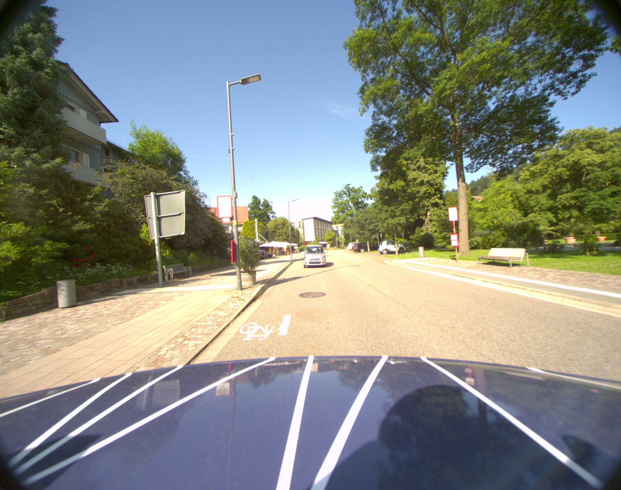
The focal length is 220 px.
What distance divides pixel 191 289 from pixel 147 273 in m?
4.18

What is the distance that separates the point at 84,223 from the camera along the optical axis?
29.8 ft

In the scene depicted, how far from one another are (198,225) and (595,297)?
732 inches

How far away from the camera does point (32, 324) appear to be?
5.58 metres

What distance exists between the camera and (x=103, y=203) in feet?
29.3

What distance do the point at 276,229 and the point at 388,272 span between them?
5101 centimetres

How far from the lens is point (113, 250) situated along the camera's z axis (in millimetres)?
10075

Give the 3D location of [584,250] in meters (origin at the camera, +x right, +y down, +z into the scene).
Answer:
(13.34, 0.13, 10.66)

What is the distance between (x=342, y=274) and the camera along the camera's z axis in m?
12.3

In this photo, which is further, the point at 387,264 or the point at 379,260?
the point at 379,260

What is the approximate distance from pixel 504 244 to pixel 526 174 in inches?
2302

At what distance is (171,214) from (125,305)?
432 centimetres

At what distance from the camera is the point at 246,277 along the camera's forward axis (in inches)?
318

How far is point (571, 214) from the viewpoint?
47.9 m

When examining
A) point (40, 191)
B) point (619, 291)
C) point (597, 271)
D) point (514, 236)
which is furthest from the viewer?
point (514, 236)

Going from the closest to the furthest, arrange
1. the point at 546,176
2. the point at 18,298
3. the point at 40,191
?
the point at 18,298, the point at 40,191, the point at 546,176

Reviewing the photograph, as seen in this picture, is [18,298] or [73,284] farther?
[73,284]

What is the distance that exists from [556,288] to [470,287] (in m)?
2.04

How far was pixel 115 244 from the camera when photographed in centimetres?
1002

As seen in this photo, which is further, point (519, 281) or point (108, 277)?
point (108, 277)

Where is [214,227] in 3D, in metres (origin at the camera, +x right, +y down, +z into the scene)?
(-7.79, -1.59, 17.37)

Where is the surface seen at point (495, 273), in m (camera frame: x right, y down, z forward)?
(7.35, 1.02, 8.70)

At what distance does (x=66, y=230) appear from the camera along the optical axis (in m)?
8.56
